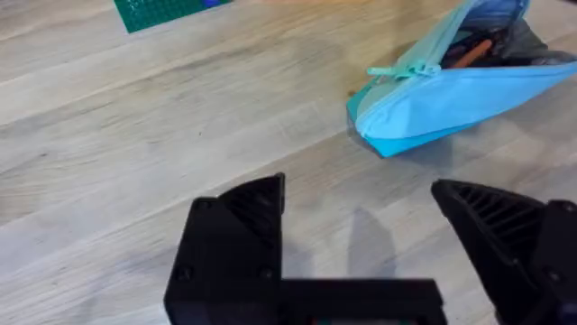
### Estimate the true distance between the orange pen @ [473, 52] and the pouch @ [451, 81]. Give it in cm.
9.3 cm

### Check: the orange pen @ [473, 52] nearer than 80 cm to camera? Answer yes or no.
yes

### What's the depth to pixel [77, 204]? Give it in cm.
29.9 cm

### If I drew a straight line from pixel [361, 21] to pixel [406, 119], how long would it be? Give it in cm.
15.9 cm

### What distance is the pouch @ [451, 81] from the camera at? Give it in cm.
28.5 cm

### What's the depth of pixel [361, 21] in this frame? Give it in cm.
40.1 cm

